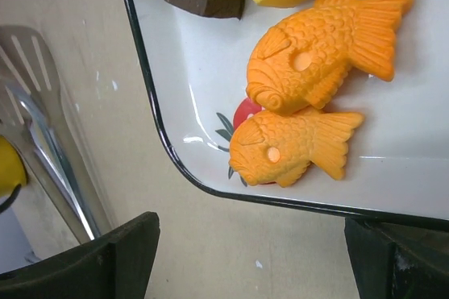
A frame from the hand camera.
(1) From the wrist camera's view, which side of the yellow mug faces away from the gripper: left or right?
Solution: Left
(2) In a depth image where larger numbers mean farther from the camera, which would have the larger value, the yellow mug or the orange fish toy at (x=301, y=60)?
Solution: The yellow mug
(3) To get the yellow mug sharp after focusing on the orange fish toy, would the focus have to move closer in?
Solution: No
(4) Would the yellow mug have to shift right in the image to move horizontally toward the orange fish toy?
Solution: Yes
(5) Placing a thin print of this photo face up on a lightbox and looking down, which side would the orange fish toy appear on: left or right?
Solution: Right
(6) Suppose the image is a map with north at the bottom. Is the yellow mug north of the orange fish toy?
Solution: Yes
